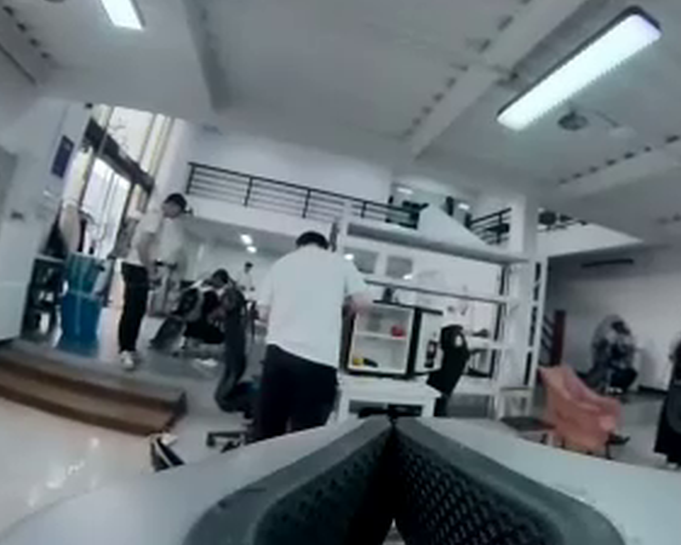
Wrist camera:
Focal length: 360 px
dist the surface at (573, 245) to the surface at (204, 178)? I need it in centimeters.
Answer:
About 599 cm, straight-line.
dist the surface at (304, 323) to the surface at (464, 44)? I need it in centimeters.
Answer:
About 196 cm, straight-line.
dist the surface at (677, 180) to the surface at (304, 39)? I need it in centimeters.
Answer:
About 392 cm, straight-line.
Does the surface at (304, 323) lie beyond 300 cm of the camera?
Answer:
No
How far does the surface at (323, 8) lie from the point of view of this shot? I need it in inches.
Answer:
The camera is 75 in from the surface at (323, 8).
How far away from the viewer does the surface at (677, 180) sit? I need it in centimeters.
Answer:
Estimated at 286 cm.
